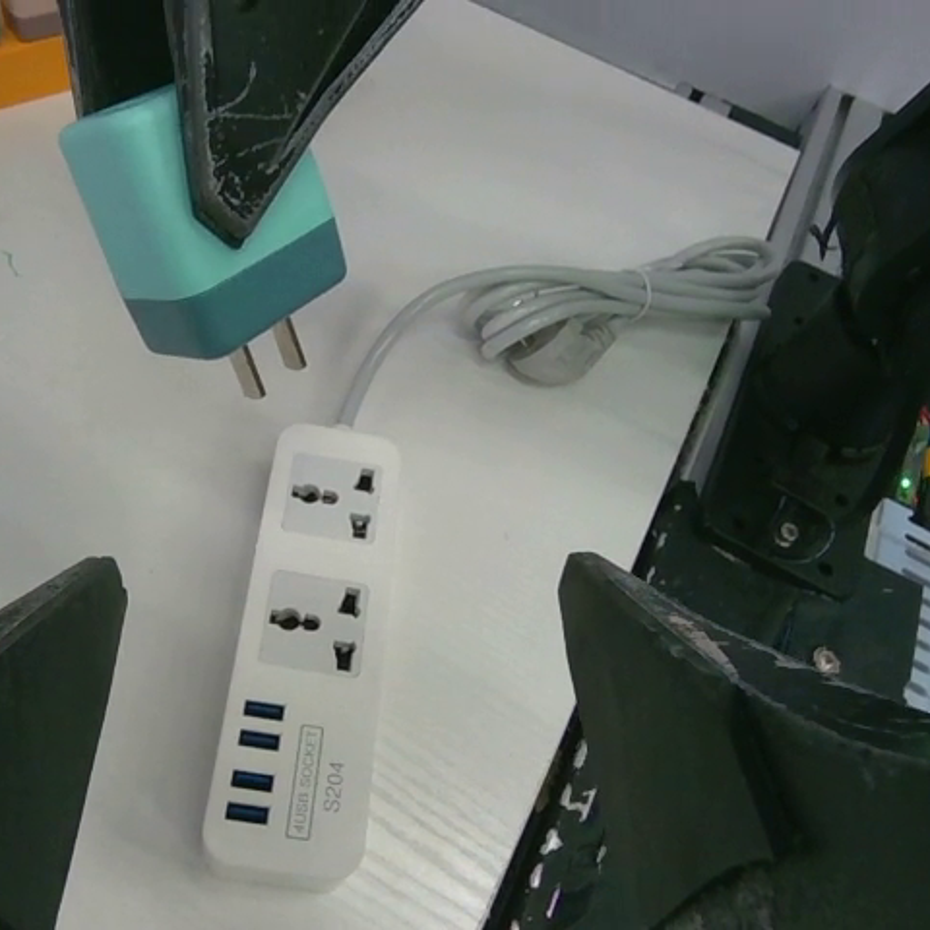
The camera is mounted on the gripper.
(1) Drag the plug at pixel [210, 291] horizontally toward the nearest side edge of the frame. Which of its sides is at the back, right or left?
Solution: Right.
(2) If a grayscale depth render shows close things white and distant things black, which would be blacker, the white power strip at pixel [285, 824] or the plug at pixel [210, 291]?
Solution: The white power strip.
